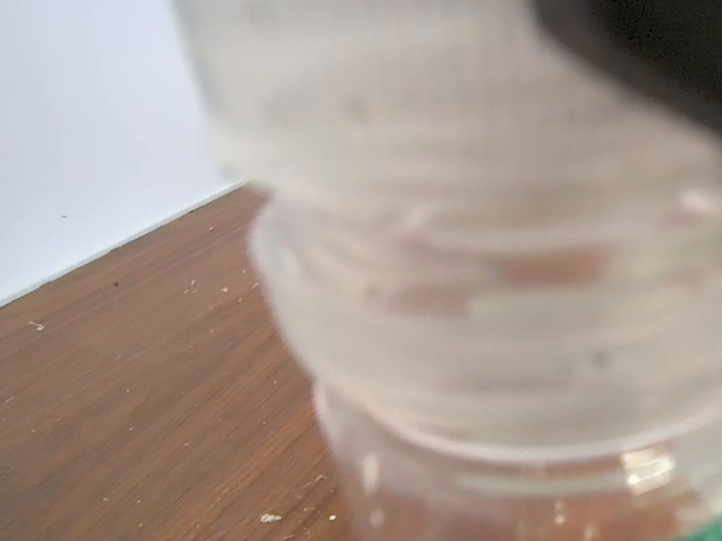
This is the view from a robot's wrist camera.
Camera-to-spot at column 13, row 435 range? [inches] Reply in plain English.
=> The estimated depth of the spot at column 13, row 435 from the camera is 15.7 inches.
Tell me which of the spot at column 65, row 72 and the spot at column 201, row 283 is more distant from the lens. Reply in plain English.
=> As for the spot at column 65, row 72 and the spot at column 201, row 283, the farther away is the spot at column 65, row 72.
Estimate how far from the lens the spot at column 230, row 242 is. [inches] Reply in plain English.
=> In this image, the depth of the spot at column 230, row 242 is roughly 23.6 inches.
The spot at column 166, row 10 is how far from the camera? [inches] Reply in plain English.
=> The distance between the lens and the spot at column 166, row 10 is 27.2 inches.
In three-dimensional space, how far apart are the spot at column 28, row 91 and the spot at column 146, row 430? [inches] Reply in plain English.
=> Measured in 3D, the distance from the spot at column 28, row 91 to the spot at column 146, row 430 is 13.4 inches.
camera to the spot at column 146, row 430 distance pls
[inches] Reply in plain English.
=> From the viewpoint of this photo, the spot at column 146, row 430 is 14.7 inches away.
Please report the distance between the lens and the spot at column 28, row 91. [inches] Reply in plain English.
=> The spot at column 28, row 91 sits 23.7 inches from the camera.
